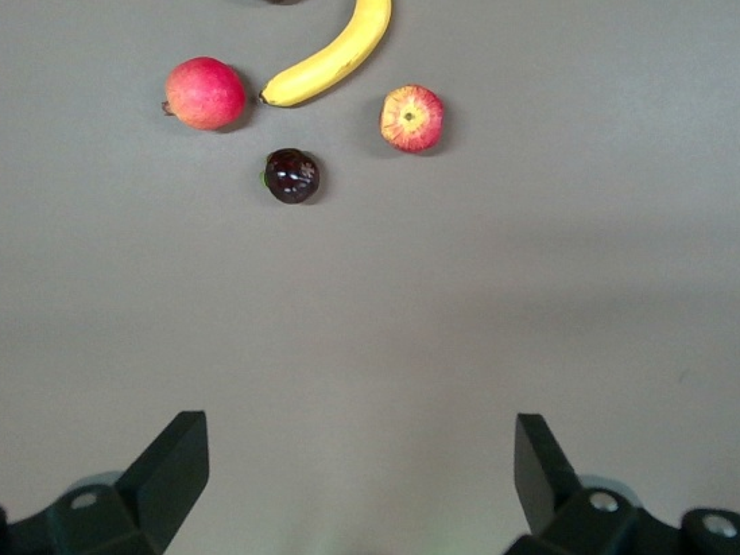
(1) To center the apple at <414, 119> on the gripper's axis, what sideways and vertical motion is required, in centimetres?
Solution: Right 3.1 centimetres, up 15.6 centimetres
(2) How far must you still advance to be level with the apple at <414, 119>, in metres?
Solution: Approx. 0.385 metres
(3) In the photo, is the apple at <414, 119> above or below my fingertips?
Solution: Above
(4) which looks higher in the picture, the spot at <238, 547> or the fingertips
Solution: The fingertips
